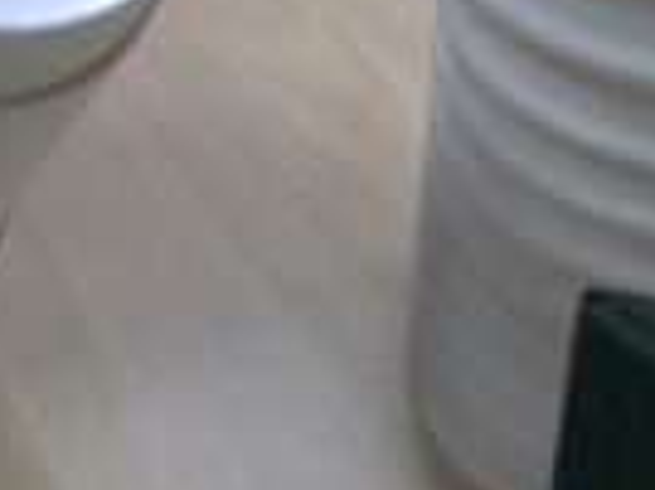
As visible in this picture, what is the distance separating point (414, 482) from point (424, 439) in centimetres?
1.1

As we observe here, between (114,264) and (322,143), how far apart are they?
7.1 centimetres

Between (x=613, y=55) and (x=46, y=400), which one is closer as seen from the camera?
(x=613, y=55)

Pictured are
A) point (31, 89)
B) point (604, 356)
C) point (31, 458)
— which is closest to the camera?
point (604, 356)

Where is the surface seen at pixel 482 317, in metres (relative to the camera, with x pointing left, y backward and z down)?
(-0.026, -0.199, 0.013)

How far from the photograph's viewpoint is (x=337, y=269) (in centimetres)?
27.2

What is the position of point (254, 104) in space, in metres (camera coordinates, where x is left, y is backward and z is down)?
(0.022, -0.319, -0.042)

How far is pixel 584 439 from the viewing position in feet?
0.341

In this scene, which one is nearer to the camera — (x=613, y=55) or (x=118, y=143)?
(x=613, y=55)

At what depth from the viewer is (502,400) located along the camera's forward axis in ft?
0.677

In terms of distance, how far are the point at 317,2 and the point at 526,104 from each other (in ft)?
0.660

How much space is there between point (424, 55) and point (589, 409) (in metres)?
0.240

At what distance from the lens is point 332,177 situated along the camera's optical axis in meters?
0.295

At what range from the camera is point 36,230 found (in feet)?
0.929

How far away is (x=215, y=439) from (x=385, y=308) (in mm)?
54

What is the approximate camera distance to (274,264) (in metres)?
0.273

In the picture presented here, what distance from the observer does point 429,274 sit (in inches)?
8.45

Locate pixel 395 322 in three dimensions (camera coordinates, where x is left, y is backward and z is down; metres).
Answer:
(-0.015, -0.260, 0.018)

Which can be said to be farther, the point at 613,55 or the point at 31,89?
the point at 613,55

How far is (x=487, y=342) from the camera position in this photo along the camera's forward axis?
201 mm

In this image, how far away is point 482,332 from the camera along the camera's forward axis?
0.201 m

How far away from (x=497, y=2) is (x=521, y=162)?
26 millimetres

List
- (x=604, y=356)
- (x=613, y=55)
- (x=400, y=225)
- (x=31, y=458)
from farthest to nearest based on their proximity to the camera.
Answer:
(x=400, y=225)
(x=31, y=458)
(x=613, y=55)
(x=604, y=356)
